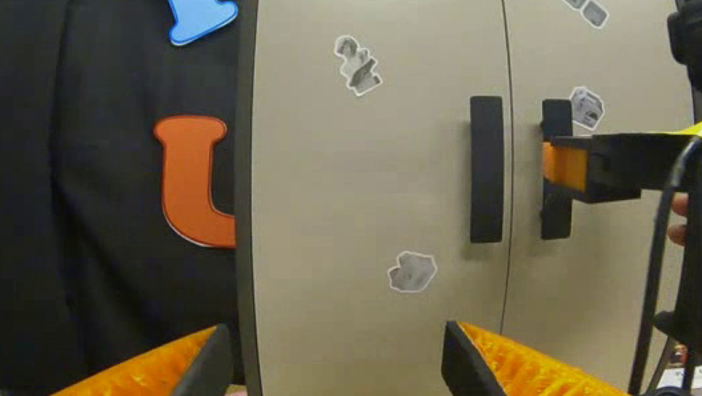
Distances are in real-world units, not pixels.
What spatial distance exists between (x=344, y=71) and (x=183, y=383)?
13.02 inches

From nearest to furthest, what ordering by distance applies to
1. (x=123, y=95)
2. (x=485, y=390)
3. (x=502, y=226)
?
1. (x=485, y=390)
2. (x=502, y=226)
3. (x=123, y=95)

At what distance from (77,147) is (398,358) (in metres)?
0.843

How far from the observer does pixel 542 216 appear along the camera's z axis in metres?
0.364

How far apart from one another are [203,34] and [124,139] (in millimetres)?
325

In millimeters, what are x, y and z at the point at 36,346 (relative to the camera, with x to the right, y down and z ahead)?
(-683, 400, 701)

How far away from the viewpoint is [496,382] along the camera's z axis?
0.108 metres

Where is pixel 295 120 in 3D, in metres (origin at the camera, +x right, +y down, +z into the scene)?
(-0.051, -0.079, 0.377)

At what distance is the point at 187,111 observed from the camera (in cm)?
88.5

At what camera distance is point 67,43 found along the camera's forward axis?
765mm

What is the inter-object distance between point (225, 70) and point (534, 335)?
825 mm

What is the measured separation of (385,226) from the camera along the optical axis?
0.390 m

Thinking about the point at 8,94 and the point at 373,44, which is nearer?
the point at 373,44

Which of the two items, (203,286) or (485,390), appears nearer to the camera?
(485,390)

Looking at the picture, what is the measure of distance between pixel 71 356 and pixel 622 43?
1239 millimetres

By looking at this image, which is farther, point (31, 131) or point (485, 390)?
point (31, 131)

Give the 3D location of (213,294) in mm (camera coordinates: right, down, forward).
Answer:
(-324, 267, 962)

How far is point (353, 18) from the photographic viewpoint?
365 mm

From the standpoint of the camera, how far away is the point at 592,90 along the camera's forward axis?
1.225 ft

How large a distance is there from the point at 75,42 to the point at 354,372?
37.22 inches

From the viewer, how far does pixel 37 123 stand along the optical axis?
706 millimetres

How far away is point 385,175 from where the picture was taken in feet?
1.259

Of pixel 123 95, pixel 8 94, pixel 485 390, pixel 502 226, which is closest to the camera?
pixel 485 390
